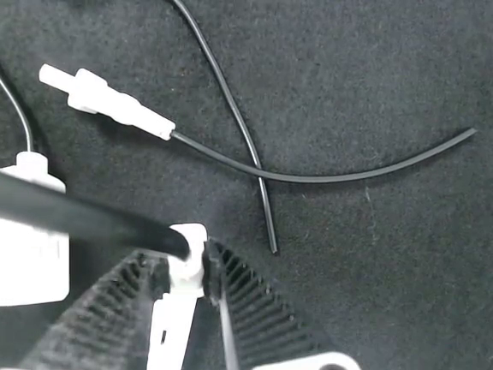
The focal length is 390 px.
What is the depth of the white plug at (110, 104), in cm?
14.0
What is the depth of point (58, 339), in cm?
8.5
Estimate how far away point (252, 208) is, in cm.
16.1
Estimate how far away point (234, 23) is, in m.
0.159
